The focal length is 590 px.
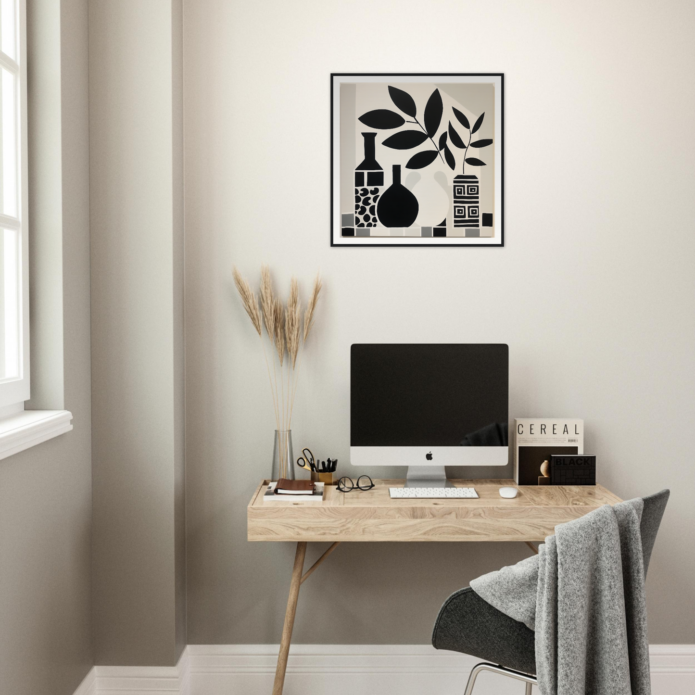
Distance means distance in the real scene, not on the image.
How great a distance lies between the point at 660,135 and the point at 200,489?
2.16 meters

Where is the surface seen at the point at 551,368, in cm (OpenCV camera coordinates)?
(76, 8, 220)

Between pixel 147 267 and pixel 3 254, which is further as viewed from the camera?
pixel 147 267

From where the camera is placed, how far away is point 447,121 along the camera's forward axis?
2.18 metres

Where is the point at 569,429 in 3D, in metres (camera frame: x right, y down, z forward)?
(0.79, 0.29, 2.10)

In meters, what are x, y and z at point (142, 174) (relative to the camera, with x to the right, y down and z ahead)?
(-0.71, -0.60, 2.03)

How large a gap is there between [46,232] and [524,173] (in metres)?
1.65

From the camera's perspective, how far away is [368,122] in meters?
2.18

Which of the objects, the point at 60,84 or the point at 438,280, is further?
the point at 438,280

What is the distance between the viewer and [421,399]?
2.02m

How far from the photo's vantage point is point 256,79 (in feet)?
7.13

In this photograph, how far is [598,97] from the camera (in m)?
2.17

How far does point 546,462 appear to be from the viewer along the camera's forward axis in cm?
208

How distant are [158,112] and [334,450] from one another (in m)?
1.35

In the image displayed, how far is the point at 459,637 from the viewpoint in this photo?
153 centimetres

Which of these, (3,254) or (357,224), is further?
(357,224)

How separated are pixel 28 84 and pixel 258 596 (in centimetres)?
190

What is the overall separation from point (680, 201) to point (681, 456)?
0.95m

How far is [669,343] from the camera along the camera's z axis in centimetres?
220

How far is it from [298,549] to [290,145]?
56.4 inches

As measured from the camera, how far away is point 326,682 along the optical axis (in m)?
2.20
